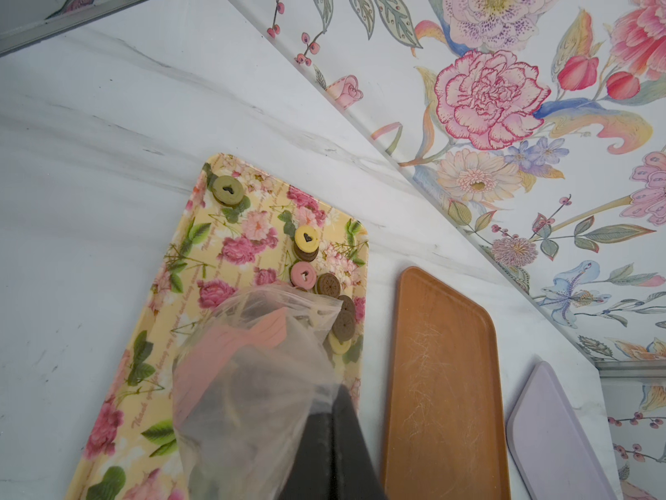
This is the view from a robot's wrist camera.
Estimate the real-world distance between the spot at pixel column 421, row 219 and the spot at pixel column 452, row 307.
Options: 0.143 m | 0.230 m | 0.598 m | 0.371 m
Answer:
0.143 m
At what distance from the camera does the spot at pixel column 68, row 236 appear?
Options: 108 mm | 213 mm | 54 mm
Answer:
213 mm
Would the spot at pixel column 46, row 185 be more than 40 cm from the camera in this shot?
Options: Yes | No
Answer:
No
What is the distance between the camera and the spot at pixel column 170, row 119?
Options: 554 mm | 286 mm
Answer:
286 mm
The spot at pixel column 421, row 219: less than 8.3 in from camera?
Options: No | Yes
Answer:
No
